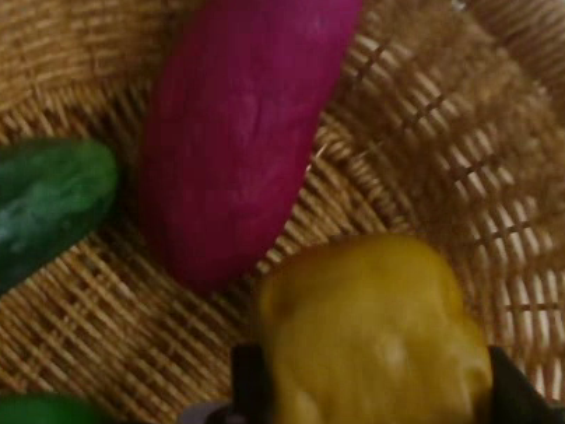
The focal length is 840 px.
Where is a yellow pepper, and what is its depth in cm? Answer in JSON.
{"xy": [381, 374], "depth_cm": 16.1}
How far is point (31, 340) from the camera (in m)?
0.25
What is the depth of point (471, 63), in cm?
22.6
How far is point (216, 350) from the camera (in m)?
0.25
